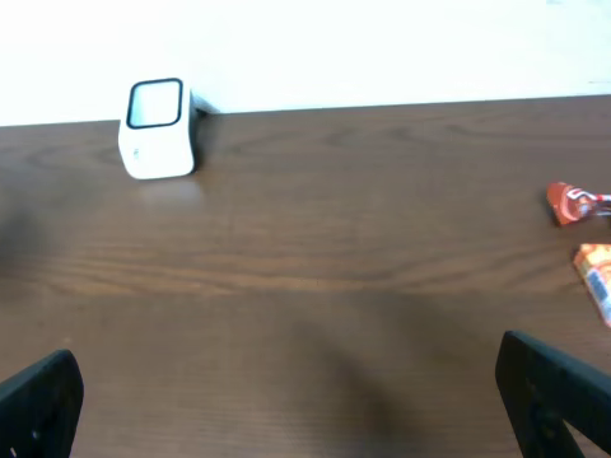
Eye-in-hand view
What's the depth of the surface at 232,437 in this frame?
[A] 299 mm
[B] 156 mm
[A]
Checking: how far is the surface at 152,409 from the surface at 372,215?
[A] 287 mm
[B] 603 mm
[A]
Distance from camera: which is greater, the surface at 152,409 or the surface at 107,19?
[A] the surface at 107,19
[B] the surface at 152,409
[A]
